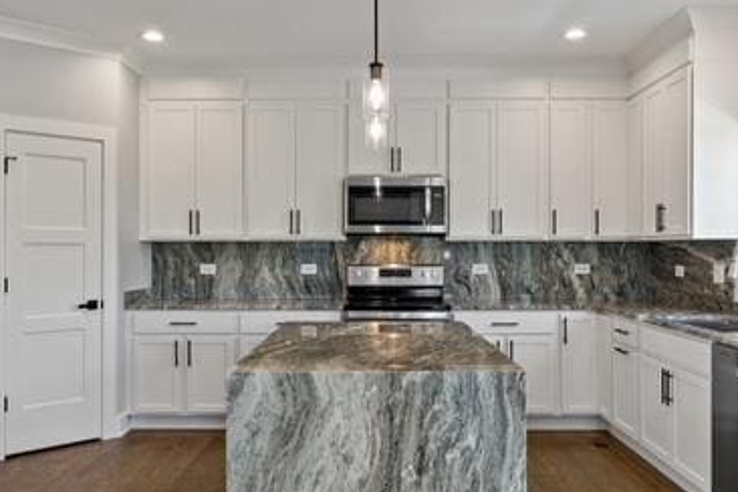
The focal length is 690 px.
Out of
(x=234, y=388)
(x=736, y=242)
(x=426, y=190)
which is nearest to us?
(x=234, y=388)

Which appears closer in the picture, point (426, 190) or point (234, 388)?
point (234, 388)

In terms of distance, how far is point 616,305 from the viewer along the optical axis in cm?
494

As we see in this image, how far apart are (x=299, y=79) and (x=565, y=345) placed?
2719 millimetres

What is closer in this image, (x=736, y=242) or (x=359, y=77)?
(x=736, y=242)

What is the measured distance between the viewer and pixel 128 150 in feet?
16.0

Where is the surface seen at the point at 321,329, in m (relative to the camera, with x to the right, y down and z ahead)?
(-0.23, 0.40, 3.27)

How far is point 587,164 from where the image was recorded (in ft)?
16.7

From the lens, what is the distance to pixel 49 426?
4357mm

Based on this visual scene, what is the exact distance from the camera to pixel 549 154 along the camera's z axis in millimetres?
5102

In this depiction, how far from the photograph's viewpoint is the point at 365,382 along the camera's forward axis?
2.29 meters

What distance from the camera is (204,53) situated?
16.0 ft

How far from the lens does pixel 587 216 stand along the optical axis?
509 centimetres

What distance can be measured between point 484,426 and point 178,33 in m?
3.32

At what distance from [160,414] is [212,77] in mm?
2484

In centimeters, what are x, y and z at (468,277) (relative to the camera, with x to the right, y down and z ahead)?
(78, 25, 538)

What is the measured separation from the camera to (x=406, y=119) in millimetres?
5095

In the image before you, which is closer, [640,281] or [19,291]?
[19,291]

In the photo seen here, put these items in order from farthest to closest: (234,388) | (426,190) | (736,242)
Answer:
1. (426,190)
2. (736,242)
3. (234,388)

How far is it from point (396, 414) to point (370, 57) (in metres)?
3.38

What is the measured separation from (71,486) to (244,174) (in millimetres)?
2401

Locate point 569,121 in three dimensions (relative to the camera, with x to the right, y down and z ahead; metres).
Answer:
(1.49, -0.92, 5.11)

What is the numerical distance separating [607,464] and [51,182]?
3.87 meters
